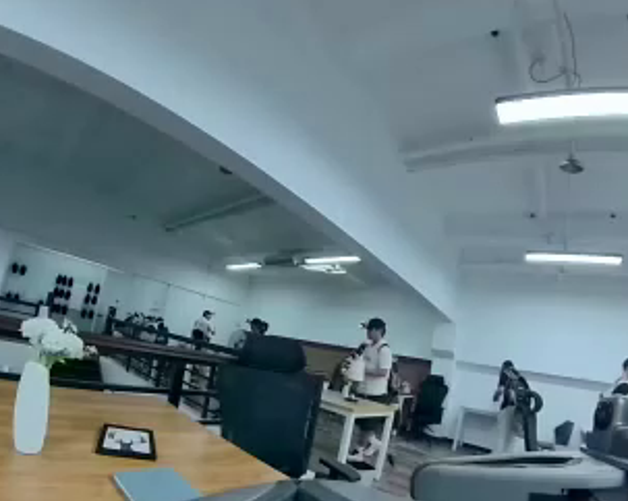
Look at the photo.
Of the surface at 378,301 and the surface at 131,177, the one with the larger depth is the surface at 378,301.
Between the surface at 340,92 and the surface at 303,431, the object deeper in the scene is the surface at 340,92.
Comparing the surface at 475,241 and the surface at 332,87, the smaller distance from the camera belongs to the surface at 332,87.
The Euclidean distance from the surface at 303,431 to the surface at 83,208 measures six hundred seventeen centimetres.
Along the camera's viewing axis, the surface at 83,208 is five hundred thirty-two centimetres out.
